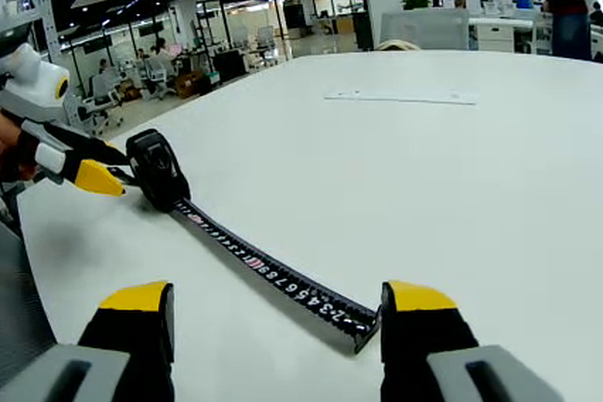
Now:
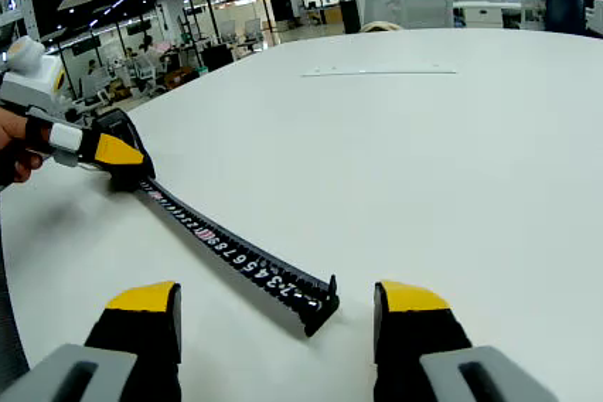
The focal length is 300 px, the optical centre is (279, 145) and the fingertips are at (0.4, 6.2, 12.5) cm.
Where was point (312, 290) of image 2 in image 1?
[359, 316]
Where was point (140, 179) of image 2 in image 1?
[176, 200]
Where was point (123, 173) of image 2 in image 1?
[158, 193]
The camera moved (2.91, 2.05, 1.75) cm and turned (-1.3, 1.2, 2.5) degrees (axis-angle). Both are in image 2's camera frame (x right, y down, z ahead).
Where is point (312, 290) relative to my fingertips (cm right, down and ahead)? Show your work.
In image 1: (359, 316)
Lens distortion: too large to triangulate
Estimated depth ≈ 13.1 cm
Right of the camera ≈ 1.5 cm
Down from the camera ≈ 7.0 cm
From the fingertips = (right, down, depth) - fingertips = (1.5, 7.0, 13.1) - (0.4, 6.2, 12.5) = (1.1, 0.8, 0.6) cm
Is that point where the fingertips would close? maybe
